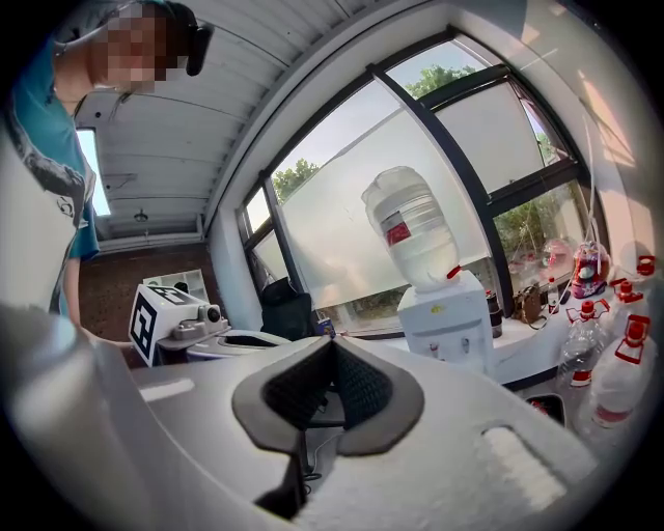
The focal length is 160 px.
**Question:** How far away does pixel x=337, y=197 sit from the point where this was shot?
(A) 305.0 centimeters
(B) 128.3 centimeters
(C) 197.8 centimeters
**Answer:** B

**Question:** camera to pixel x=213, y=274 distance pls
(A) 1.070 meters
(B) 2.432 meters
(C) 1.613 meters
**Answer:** B

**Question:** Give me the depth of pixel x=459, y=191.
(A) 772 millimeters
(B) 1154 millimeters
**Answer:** A

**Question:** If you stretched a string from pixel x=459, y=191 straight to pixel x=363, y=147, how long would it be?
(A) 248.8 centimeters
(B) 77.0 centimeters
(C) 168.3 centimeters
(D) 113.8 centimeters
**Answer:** B

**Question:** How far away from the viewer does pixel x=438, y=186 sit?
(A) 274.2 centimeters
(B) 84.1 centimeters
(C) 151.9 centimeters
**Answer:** B

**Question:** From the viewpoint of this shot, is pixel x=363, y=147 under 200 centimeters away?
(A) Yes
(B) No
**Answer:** A

